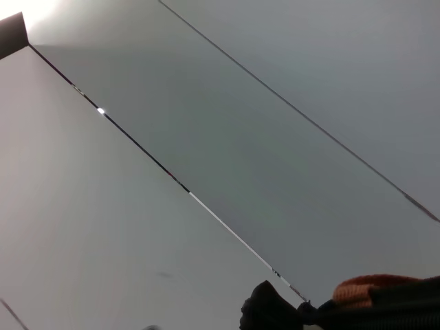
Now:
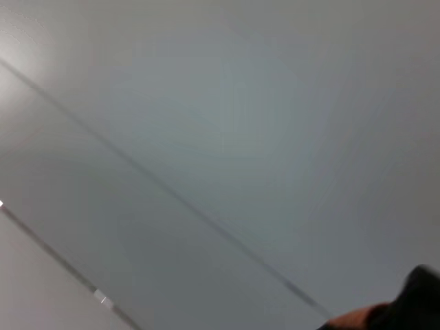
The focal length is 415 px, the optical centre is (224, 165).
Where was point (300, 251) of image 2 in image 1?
[427, 163]
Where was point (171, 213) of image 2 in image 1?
[271, 118]
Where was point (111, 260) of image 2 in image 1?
[206, 167]
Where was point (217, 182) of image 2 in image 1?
[330, 81]
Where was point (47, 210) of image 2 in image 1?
[143, 114]
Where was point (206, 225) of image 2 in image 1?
[311, 132]
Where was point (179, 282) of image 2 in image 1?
[275, 192]
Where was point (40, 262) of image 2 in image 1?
[138, 166]
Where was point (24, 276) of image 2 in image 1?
[124, 178]
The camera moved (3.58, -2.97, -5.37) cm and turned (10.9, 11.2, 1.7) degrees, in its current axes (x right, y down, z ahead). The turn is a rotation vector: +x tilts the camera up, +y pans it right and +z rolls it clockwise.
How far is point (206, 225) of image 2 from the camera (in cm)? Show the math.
Match in image 1: (311, 132)
Lens distortion: small
Corrected for the turn = (311, 132) rotated by (-10.9, -11.2, -1.7) degrees = (229, 210)
Parallax in x = 229 - 206 = 23 px
Pixels from centre = 229 - 224 = 5 px
Depth = (focal length * move right - pixels from centre * move ahead) / parallax = (415 * 3.58 - 5 * (-5.37)) / 23 = (1485.7 - (-26.85)) / 23 = 1512.55 / 23 = 65.8 cm
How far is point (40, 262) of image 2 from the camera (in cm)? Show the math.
Match in image 1: (138, 166)
Lens distortion: small
Corrected for the turn = (138, 166) rotated by (-10.9, -11.2, -1.7) degrees = (47, 253)
Parallax in y = 253 - 262 = -9 px, too small to triangulate
Depth: about 92.3 cm
